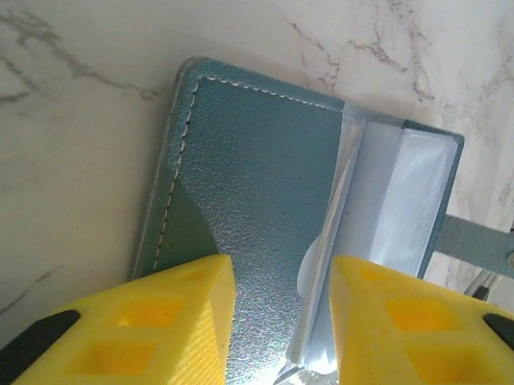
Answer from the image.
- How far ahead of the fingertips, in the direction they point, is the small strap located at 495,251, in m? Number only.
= 0.063
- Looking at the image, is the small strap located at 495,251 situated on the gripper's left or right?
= right
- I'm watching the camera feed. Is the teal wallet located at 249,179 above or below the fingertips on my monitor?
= above
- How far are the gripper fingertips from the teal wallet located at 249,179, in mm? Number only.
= 26
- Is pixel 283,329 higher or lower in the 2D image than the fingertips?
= lower
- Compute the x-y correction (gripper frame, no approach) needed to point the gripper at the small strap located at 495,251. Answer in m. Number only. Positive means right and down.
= [0.099, 0.051]
